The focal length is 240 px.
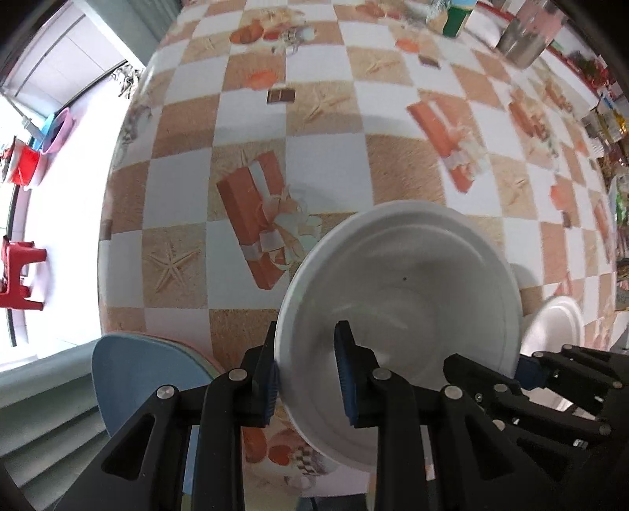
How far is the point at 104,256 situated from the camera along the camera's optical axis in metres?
0.168

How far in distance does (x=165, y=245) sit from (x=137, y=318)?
0.228 feet

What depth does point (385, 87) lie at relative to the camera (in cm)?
16.7

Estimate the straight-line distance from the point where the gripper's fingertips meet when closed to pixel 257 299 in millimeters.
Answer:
53

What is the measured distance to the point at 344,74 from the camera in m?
0.168

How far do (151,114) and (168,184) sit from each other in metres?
0.099

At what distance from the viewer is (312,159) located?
168 millimetres

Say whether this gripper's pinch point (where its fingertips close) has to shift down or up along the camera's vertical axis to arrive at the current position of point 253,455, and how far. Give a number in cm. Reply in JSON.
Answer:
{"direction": "down", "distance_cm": 12.9}

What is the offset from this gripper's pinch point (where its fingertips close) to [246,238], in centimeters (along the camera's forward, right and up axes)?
(3.7, -4.6, 5.6)

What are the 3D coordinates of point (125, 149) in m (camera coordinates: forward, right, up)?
(0.170, -0.189, 0.120)

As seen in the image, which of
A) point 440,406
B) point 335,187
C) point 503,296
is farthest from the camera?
point 335,187

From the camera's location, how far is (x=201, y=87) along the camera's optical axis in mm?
173

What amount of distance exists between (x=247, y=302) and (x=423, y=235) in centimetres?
12.1

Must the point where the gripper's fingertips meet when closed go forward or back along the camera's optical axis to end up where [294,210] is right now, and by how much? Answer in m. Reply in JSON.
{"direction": "forward", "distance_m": 0.036}

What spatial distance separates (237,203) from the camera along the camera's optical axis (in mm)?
169

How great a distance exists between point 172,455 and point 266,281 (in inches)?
5.12

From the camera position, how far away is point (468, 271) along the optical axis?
0.361ft

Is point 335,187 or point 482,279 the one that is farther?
point 335,187

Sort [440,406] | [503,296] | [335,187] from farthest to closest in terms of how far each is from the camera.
1. [335,187]
2. [503,296]
3. [440,406]

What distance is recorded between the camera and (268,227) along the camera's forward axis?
0.167m

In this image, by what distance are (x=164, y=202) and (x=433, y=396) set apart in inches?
8.48

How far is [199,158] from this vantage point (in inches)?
6.72

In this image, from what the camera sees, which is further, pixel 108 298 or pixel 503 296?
pixel 108 298

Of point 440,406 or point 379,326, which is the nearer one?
point 440,406

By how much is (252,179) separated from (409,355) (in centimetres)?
16.0

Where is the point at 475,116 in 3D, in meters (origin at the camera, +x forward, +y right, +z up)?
(0.165, 0.161, 0.150)

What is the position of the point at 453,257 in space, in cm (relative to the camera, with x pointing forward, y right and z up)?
(11.0, 7.3, 0.5)
